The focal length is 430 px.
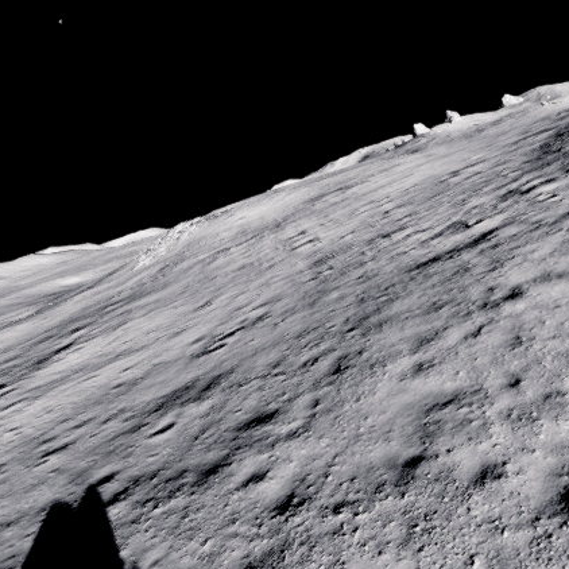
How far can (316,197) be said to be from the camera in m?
39.9

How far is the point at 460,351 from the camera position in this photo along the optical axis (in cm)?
1025

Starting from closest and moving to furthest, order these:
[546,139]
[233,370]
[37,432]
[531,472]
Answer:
1. [531,472]
2. [233,370]
3. [37,432]
4. [546,139]

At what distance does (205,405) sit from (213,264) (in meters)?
19.0

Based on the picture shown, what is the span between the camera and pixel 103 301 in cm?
3466

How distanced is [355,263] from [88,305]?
2603cm

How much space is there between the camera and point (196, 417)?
11.8 m

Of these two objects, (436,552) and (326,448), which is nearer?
(436,552)

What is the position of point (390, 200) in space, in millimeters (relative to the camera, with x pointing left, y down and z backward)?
(-6574, -5379, -27277)

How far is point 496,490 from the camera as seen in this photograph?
6785mm

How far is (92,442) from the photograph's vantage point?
41.2 ft

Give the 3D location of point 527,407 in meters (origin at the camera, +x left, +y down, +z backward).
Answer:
(-4.14, 2.07, -8.03)

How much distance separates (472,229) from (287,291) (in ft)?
25.2

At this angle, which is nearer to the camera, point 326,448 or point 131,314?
point 326,448

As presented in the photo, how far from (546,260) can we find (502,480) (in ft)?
25.7

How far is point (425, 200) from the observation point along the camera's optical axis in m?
23.9

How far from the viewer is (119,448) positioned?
11728mm

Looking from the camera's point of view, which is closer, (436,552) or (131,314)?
(436,552)

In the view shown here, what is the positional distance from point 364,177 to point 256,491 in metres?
37.0

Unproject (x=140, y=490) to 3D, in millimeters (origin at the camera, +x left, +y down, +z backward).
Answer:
(3124, 4384, -9586)

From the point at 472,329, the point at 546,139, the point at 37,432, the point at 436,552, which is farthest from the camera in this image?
the point at 546,139

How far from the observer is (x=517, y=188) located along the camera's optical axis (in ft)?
64.1

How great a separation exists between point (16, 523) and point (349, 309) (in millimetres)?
10544
